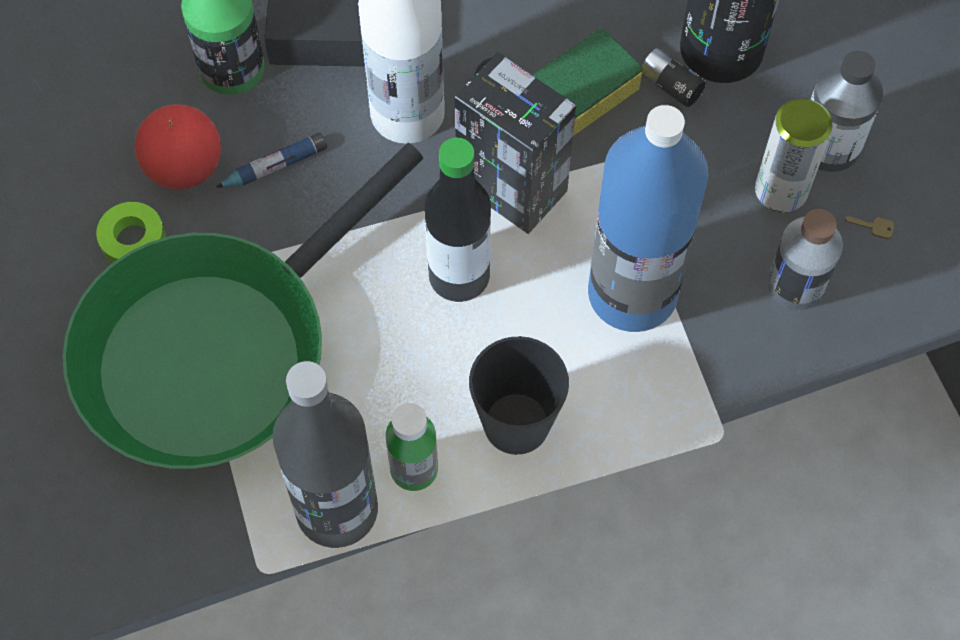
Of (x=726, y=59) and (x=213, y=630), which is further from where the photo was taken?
(x=213, y=630)

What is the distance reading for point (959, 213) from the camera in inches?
65.24

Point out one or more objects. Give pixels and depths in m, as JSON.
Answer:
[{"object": "sponge", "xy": [593, 76], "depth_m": 1.679}, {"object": "marker", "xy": [276, 161], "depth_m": 1.662}]

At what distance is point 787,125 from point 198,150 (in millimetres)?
561

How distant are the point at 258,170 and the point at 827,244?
0.560m

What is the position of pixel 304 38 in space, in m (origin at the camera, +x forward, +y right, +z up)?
(1.687, -0.178, 0.285)

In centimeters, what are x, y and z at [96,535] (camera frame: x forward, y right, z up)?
(151.5, -34.9, -19.6)

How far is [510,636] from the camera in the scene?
2.113m

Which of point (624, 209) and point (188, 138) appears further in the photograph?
point (188, 138)

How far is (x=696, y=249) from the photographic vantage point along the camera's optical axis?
5.379 feet

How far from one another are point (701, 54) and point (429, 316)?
0.391 m

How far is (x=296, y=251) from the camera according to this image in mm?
1588

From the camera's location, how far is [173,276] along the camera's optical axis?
1616mm

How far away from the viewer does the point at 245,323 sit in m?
1.600

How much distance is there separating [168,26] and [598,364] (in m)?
0.586

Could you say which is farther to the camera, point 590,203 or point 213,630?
point 213,630

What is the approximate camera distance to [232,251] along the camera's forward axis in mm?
1601

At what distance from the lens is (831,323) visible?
1.606 m
